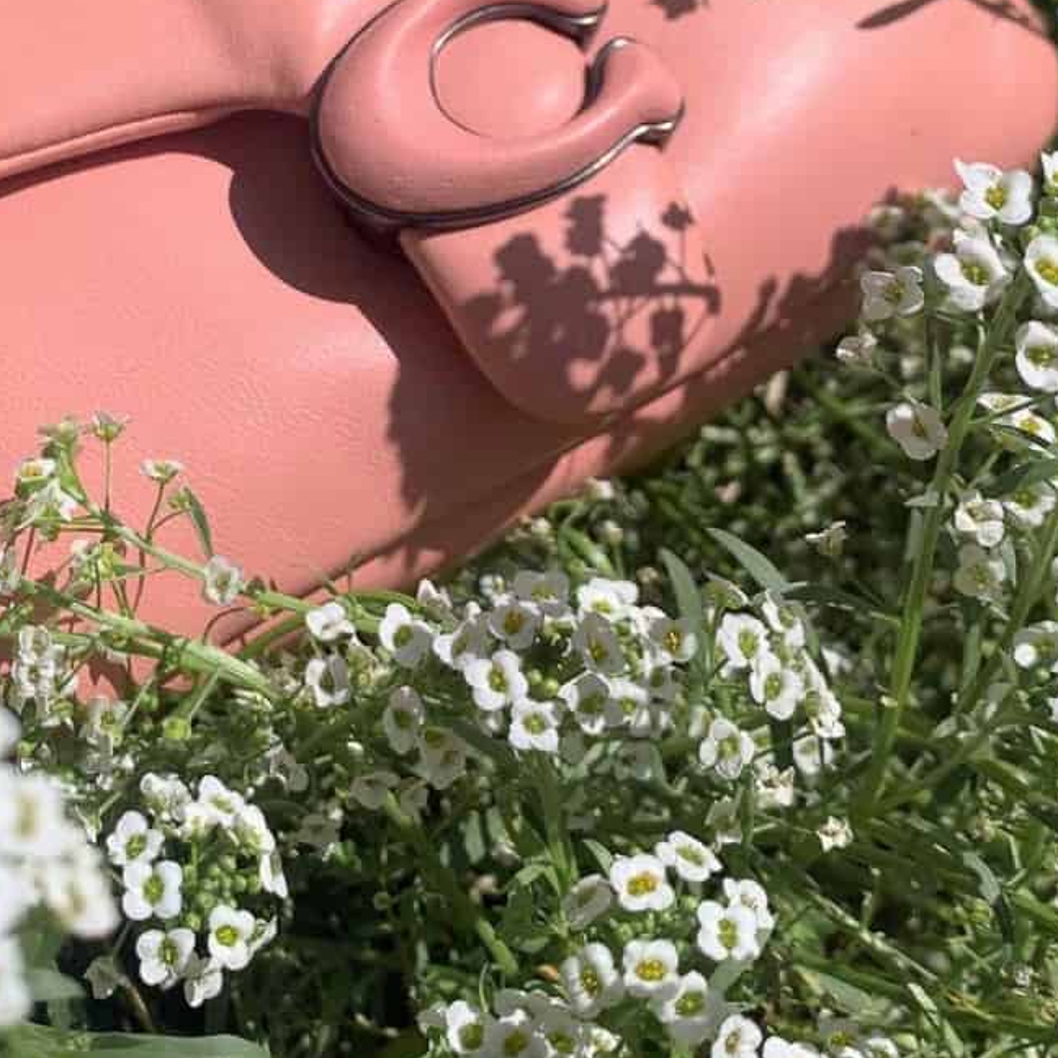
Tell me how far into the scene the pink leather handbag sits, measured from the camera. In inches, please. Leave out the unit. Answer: 19
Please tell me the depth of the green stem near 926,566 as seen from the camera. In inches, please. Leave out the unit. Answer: 16
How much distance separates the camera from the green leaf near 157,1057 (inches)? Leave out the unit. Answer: 15
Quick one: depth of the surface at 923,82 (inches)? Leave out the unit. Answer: 20
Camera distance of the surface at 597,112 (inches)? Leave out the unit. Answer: 18
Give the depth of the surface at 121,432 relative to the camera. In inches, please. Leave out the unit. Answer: 17
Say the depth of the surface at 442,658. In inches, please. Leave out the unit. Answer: 16
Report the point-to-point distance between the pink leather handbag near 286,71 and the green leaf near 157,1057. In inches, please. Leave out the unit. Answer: 6
